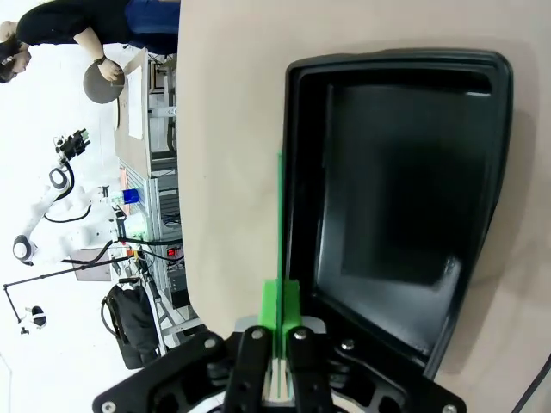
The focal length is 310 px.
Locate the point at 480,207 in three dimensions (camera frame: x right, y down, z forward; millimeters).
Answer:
(86, -3, 109)

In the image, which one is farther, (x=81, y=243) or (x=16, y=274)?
(x=16, y=274)

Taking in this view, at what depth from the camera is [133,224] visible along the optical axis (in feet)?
4.612

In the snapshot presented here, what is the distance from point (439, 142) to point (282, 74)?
5.77 inches

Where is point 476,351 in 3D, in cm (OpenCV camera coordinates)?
(11.6, 7.9, 13.8)

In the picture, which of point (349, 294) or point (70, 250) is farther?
point (70, 250)

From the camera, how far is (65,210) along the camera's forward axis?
1.842 m

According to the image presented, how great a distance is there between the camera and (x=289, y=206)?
0.703 ft

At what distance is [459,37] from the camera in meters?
0.119

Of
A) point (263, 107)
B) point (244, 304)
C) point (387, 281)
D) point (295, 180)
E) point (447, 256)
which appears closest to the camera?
point (447, 256)

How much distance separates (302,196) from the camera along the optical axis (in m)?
0.214

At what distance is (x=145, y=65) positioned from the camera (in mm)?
1111

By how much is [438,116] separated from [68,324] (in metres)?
3.113

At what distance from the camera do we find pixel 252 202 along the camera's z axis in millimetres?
309

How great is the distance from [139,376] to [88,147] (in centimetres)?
291.0

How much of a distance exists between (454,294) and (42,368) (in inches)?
132.69

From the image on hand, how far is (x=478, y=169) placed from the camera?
127 millimetres

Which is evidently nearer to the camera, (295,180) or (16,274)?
(295,180)

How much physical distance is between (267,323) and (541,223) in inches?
5.25

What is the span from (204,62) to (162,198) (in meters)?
1.162

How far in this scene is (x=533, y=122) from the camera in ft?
0.329

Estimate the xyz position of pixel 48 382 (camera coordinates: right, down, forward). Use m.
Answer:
(-2.225, 1.647, 2.081)

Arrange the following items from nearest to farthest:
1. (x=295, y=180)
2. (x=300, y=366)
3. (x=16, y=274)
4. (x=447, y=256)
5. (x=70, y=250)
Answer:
(x=300, y=366)
(x=447, y=256)
(x=295, y=180)
(x=70, y=250)
(x=16, y=274)
